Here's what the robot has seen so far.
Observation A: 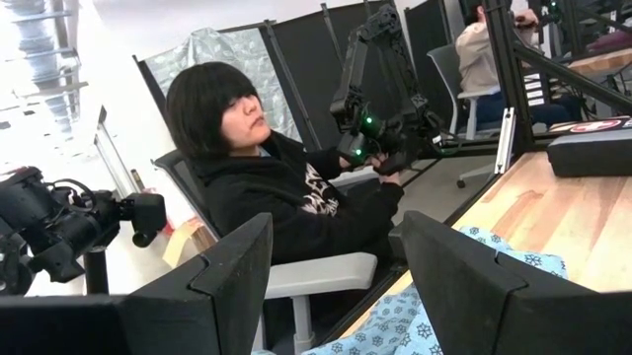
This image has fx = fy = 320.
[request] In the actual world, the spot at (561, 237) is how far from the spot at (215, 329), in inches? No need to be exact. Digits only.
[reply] 20
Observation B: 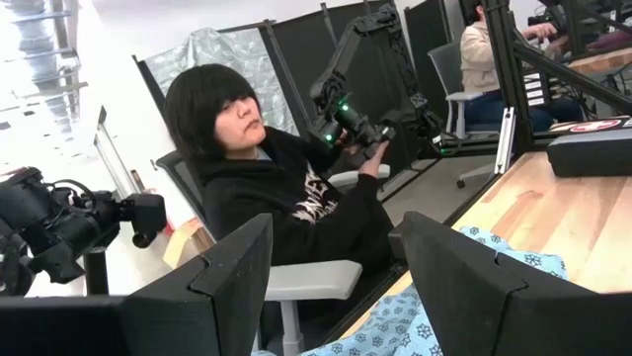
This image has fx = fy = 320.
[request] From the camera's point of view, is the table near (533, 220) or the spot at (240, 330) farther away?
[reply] table near (533, 220)
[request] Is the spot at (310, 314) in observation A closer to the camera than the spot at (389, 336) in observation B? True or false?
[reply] False
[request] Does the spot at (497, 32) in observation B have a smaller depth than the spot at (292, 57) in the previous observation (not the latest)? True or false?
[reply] True
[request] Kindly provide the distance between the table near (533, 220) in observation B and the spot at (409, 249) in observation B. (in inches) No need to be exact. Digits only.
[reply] 19
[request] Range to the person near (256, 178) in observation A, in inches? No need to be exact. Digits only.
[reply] 25
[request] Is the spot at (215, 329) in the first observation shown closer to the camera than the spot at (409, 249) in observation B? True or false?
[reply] True
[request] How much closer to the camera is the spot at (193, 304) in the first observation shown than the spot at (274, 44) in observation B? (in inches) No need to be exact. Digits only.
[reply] 103
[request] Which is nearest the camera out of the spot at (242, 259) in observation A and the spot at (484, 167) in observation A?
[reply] spot at (242, 259) in observation A
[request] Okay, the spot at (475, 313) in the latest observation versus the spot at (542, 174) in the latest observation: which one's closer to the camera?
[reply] spot at (475, 313) in the latest observation
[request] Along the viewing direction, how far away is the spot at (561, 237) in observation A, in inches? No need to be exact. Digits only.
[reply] 17
